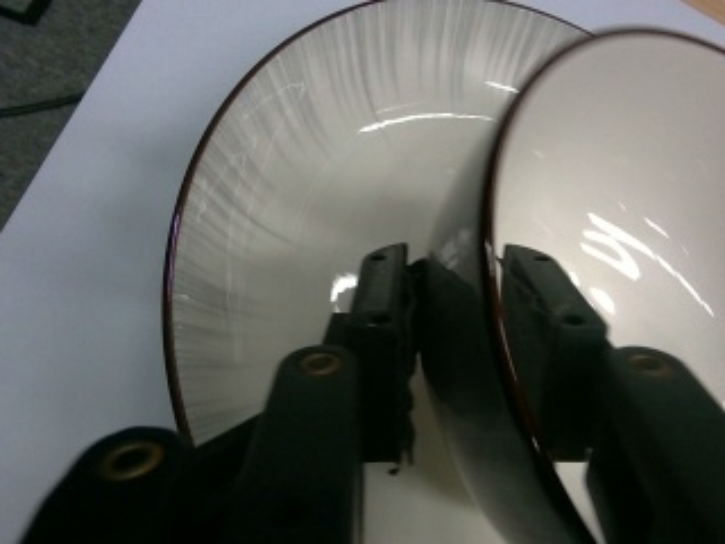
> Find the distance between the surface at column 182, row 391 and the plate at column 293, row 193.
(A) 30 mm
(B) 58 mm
B
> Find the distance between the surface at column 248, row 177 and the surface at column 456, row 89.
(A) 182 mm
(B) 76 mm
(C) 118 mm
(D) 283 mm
B
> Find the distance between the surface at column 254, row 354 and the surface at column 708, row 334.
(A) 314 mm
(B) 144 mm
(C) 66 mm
B
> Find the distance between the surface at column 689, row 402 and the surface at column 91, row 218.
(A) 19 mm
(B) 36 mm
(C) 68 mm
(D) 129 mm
D
